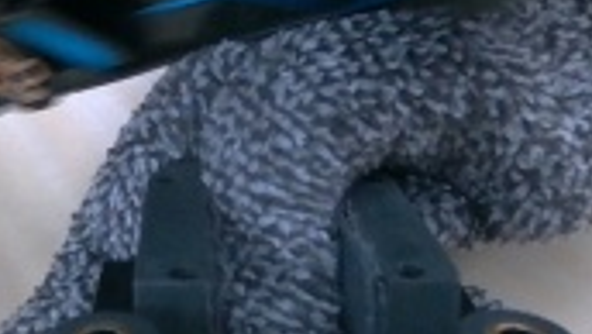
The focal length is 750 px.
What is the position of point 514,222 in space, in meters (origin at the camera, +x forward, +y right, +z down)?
(0.108, 0.030, 0.008)

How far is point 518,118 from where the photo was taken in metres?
0.100

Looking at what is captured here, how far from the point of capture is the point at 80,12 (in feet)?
0.386

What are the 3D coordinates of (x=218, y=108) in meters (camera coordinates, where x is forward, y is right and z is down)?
(0.097, -0.010, -0.008)

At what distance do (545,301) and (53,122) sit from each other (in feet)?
0.439

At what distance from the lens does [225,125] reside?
0.096 meters

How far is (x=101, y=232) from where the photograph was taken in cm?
9.7

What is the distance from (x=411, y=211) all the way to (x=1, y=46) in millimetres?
78

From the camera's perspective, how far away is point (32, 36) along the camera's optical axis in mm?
123

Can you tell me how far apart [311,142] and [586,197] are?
0.039m

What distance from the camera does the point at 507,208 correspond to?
0.349 ft

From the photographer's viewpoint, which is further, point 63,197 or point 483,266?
point 63,197

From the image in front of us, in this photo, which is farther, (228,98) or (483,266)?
(483,266)

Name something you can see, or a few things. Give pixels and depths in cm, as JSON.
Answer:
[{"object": "grey cloth", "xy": [535, 91], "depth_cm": 10.0}]

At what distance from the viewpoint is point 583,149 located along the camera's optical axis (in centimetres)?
10.3

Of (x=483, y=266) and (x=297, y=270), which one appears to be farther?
(x=483, y=266)

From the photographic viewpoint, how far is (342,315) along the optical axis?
0.089 metres
